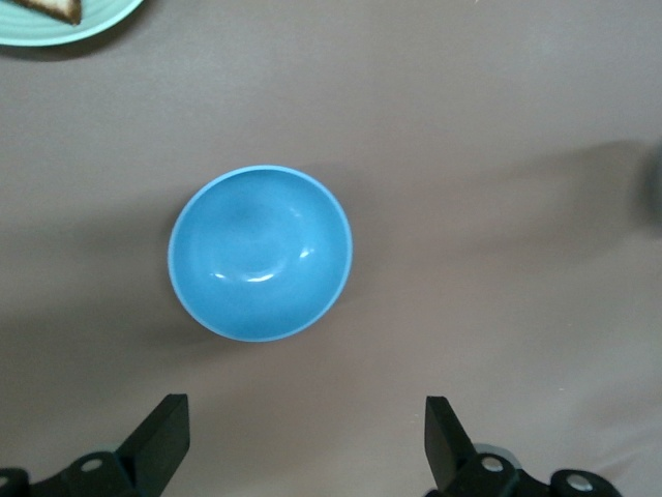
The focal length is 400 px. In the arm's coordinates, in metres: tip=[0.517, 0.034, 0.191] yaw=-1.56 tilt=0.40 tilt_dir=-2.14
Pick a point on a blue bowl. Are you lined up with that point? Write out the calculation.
Blue bowl: at (261, 247)
Going straight down, the gripper lands at: (245, 263)
Gap right in the picture ≈ 0.014 m
Gap up in the picture ≈ 0.012 m
Picture right, in the arm's axes = (cos(yaw), sin(yaw)) = (cos(-1.56), sin(-1.56)) = (0.011, -1.000)
Picture up, in the arm's axes = (-sin(yaw), cos(yaw)) = (1.000, 0.011)
Move = gap right × picture right + gap up × picture up = 0.014 × (0.011, -1.000) + 0.012 × (1.000, 0.011) = (0.012, -0.014) m
Target = tip + move = (0.517, 0.034) + (0.012, -0.014) = (0.529, 0.020) m
Length of the move = √(0.012² + (-0.014)²) = 0.018 m
Lined up (within 0.02 m)? 0.018 < 0.02, so yes
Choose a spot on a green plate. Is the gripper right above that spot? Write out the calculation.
Green plate: at (24, 26)
Going straight down, the gripper lands at: (245, 263)
Gap right in the picture ≈ -0.121 m
Gap up in the picture ≈ 0.171 m
Picture right, in the arm's axes = (cos(yaw), sin(yaw)) = (cos(-1.56), sin(-1.56)) = (0.011, -1.000)
Picture up, in the arm's axes = (-sin(yaw), cos(yaw)) = (1.000, 0.011)
Move = gap right × picture right + gap up × picture up = -0.121 × (0.011, -1.000) + 0.171 × (1.000, 0.011) = (0.170, 0.123) m
Target = tip + move = (0.517, 0.034) + (0.170, 0.123) = (0.687, 0.157) m
Length of the move = √(0.170² + 0.123²) = 0.210 m
Lined up (within 0.02 m)? 0.210 ≥ 0.02, so no
